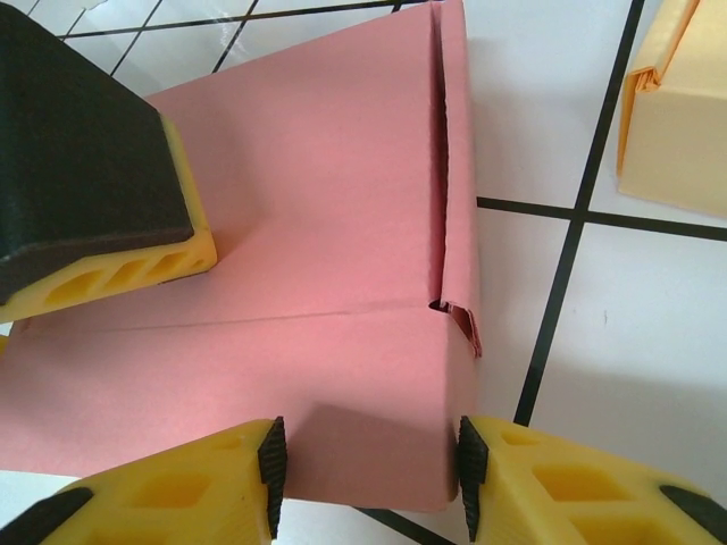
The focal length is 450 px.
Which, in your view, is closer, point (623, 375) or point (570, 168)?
point (623, 375)

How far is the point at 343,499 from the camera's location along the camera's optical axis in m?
0.09

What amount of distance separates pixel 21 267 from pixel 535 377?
11.6cm

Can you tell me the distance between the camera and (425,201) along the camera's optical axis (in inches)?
4.31

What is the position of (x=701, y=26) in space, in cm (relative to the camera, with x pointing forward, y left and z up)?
(9.9, -7.5, 5.5)

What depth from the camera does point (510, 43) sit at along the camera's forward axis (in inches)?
6.77

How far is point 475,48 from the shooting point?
17.8cm

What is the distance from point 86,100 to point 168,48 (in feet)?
0.75

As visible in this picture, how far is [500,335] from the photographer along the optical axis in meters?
0.13

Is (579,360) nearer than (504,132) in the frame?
Yes

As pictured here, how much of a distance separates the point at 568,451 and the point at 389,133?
0.09 meters

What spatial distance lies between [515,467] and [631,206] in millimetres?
96

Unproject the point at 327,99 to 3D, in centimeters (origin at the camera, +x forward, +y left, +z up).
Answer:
(13.9, 1.1, 5.5)

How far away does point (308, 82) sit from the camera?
0.14 meters

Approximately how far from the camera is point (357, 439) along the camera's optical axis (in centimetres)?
9.2

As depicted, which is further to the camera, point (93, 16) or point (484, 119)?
point (93, 16)

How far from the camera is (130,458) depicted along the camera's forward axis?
0.372 ft

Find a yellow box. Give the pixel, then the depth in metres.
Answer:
(683, 114), 0.097 metres
